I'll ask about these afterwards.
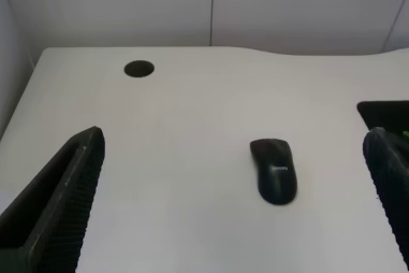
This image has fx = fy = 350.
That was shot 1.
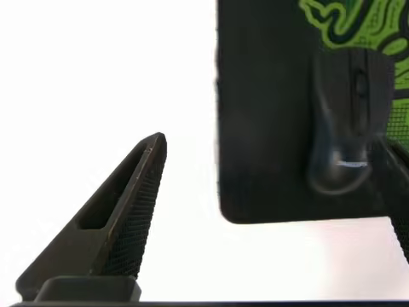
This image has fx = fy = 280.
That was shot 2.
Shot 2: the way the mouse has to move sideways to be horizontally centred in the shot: left.
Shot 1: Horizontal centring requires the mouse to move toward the left.
